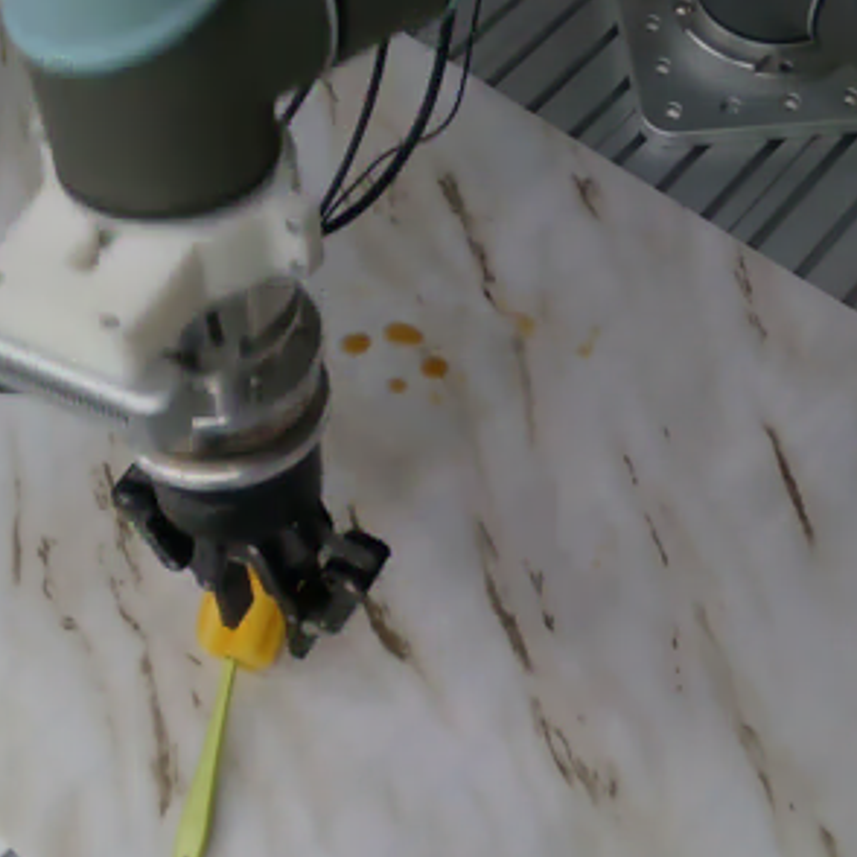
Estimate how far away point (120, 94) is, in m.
0.406
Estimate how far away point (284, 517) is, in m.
0.574
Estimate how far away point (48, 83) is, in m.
0.412
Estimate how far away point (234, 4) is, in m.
0.408
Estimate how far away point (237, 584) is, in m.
0.680
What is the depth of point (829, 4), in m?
0.912
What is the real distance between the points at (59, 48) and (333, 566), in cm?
27.5
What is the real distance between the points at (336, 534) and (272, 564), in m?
0.034
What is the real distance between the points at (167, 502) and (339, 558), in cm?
8.1
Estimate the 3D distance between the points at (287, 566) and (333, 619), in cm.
3.3
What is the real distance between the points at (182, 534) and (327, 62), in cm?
28.6
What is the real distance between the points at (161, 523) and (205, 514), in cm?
9.2
